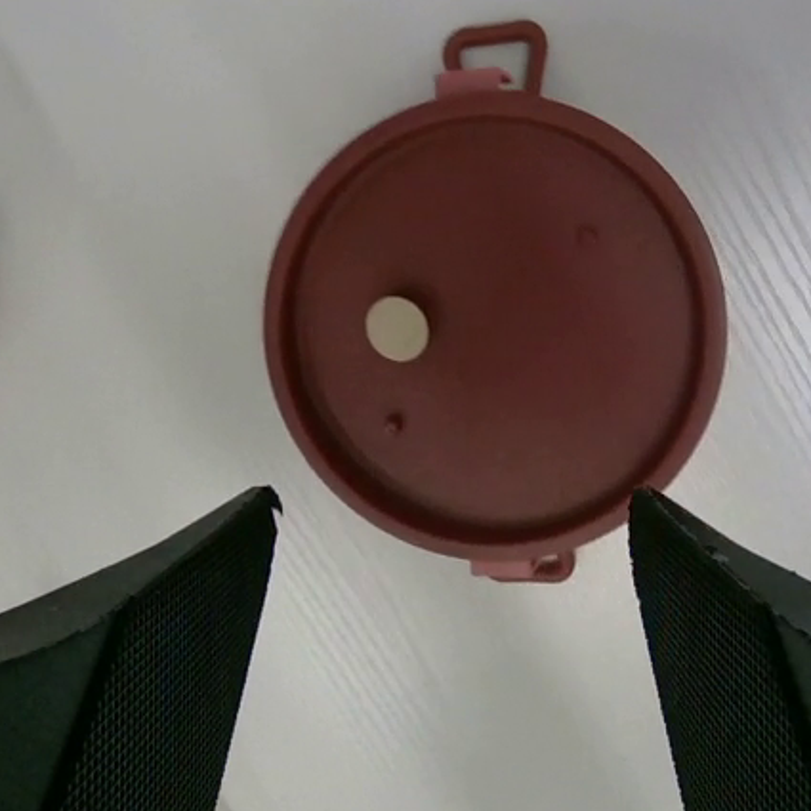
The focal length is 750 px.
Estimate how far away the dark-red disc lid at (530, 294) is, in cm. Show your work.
Actual size: about 14.5 cm
Edges: (317, 469), (672, 180)
Size in pixels = sqrt((672 - 317)^2 + (469 - 180)^2) = 458 px
Distance from the camera = focal length * actual size / size in pixels = 750 * 14.5 / 458 = 23.7 cm
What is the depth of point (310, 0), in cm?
29.0
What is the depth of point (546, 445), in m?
0.243
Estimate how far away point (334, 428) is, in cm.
25.6
